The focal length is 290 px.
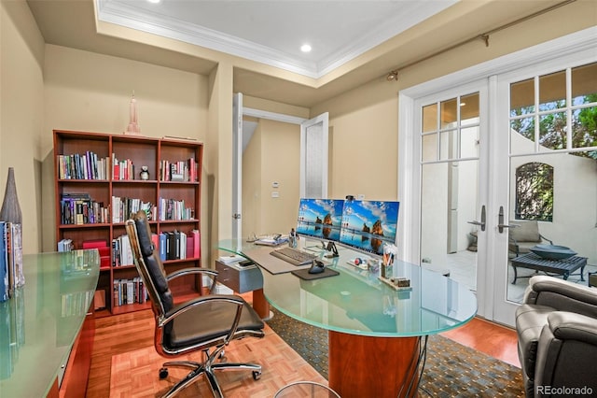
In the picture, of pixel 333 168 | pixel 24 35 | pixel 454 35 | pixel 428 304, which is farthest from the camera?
pixel 333 168

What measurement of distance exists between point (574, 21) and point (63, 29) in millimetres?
4150

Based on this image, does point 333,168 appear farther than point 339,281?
Yes

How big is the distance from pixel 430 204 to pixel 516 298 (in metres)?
1.16

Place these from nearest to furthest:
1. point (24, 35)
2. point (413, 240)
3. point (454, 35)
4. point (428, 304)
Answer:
point (428, 304) < point (24, 35) < point (454, 35) < point (413, 240)

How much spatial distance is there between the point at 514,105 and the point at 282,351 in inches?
111

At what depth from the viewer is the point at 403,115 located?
3.31 m

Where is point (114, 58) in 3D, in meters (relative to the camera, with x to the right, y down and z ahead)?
(-1.99, -1.52, 3.17)

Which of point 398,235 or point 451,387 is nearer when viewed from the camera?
point 451,387

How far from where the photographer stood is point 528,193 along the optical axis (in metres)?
2.47

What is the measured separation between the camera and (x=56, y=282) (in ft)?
4.87

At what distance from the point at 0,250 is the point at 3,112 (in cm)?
124

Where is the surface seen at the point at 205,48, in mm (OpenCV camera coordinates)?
(-1011, -1642, 3199)

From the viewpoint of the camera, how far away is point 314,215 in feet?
7.68

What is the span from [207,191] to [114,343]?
1873mm

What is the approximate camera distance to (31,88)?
2.45 meters

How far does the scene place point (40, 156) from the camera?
110 inches

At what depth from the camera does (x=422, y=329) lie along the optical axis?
3.31 ft

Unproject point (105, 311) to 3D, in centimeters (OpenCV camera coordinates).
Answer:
(-192, 112, 293)

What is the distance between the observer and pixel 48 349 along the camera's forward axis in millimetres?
877

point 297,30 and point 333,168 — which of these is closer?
point 297,30

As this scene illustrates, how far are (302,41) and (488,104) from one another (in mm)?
2014

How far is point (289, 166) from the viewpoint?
5723 mm
